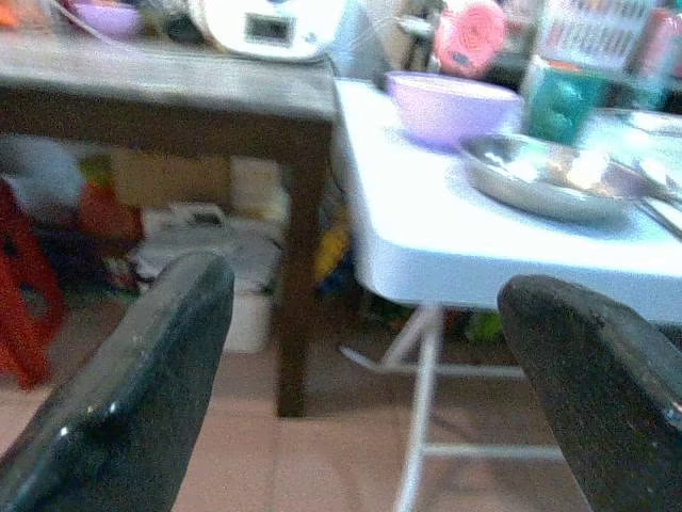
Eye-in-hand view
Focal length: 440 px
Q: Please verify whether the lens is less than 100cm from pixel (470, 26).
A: yes
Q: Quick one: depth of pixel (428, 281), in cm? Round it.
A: 26
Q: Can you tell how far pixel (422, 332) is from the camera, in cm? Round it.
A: 78
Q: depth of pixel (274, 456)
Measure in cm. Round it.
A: 88
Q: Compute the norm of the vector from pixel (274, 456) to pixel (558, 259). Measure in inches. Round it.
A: 31
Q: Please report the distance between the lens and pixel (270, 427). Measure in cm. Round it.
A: 93
